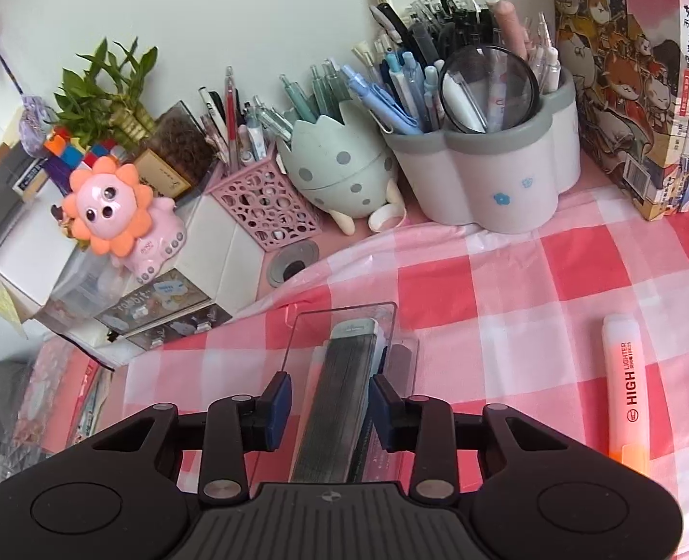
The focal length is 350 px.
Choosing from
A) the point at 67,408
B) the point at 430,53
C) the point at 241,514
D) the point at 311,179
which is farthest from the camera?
the point at 67,408

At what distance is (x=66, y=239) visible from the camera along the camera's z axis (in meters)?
0.270

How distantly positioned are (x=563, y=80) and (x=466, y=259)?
0.148 m

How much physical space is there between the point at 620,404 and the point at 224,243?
317 millimetres

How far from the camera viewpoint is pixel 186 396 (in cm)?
27.2

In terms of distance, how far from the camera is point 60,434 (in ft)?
1.379

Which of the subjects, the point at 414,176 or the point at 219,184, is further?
the point at 219,184

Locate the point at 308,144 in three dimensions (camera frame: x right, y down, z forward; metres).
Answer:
(-0.025, -0.099, 0.249)

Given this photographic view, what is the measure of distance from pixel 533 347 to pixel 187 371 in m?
0.263

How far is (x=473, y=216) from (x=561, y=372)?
0.416ft

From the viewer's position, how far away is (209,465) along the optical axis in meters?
0.060

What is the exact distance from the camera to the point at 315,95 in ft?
0.879

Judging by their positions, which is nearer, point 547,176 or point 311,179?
point 547,176

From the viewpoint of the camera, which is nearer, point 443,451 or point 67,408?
point 443,451

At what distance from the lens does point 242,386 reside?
0.872ft

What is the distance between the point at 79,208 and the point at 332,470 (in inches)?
9.65

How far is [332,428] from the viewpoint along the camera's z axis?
0.583 ft

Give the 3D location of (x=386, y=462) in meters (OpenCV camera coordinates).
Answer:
(0.022, 0.092, 0.167)

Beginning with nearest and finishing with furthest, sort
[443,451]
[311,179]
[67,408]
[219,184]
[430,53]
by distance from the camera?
[443,451]
[430,53]
[311,179]
[219,184]
[67,408]

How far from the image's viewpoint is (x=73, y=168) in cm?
27.1

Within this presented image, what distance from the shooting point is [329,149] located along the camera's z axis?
9.79 inches

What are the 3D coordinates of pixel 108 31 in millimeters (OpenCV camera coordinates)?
(-207, -229, 213)

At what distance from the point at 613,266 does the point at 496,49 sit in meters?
0.151
